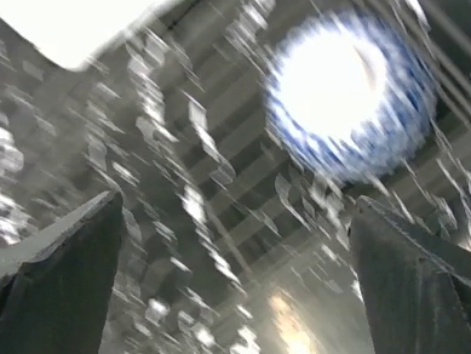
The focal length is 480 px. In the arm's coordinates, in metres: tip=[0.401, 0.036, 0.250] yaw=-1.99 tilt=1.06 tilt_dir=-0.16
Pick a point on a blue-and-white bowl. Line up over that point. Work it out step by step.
Blue-and-white bowl: pixel (349, 91)
Where the gripper would land: (365, 207)
Gap right in the picture ≈ 0.008 m (measured parallel to the ground, though from here the point appears left of the landing spot)
Gap up in the picture ≈ 0.070 m
Picture right, in the arm's axes = (cos(yaw), sin(yaw)) = (cos(-1.99), sin(-1.99)) = (-0.407, -0.913)
Picture up, in the arm's axes = (-sin(yaw), cos(yaw)) = (0.913, -0.407)
Move = gap right × picture right + gap up × picture up = 0.008 × (-0.407, -0.913) + 0.070 × (0.913, -0.407) = (0.061, -0.036) m
Goal = tip + move = (0.401, 0.036) + (0.061, -0.036) = (0.462, 0.000) m
Distance to move = √(0.061² + (-0.036)²) = 0.071 m
Lined up to begin with (within 0.02 m)? 0.071 ≥ 0.02, so no
